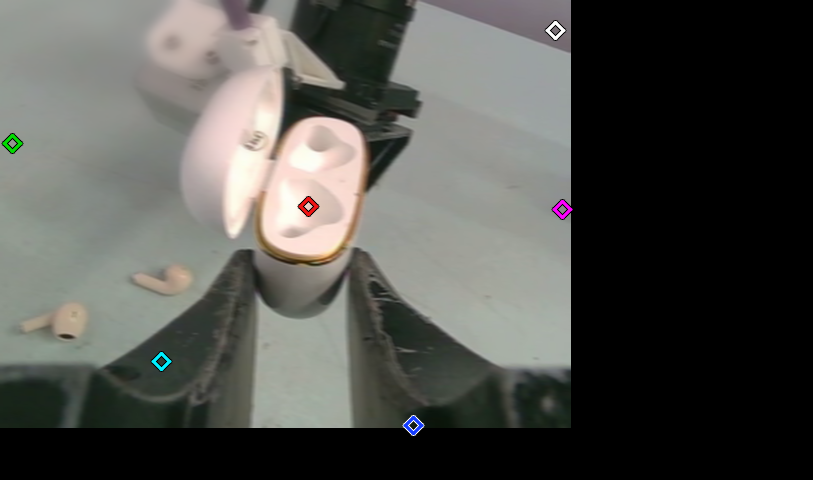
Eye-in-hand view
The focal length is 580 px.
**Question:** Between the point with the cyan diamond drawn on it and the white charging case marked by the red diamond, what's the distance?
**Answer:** approximately 6.0 cm

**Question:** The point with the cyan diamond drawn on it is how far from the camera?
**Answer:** approximately 8.0 cm

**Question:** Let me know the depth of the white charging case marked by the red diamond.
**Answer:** approximately 13.1 cm

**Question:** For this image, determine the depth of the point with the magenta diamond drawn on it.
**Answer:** approximately 41.2 cm

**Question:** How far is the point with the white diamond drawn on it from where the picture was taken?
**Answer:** approximately 65.1 cm

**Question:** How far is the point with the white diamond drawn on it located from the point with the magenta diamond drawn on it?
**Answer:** approximately 34.0 cm

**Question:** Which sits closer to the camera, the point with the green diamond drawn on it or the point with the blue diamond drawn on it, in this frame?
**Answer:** the point with the blue diamond drawn on it

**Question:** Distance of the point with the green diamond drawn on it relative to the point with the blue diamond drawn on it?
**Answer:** approximately 39.7 cm

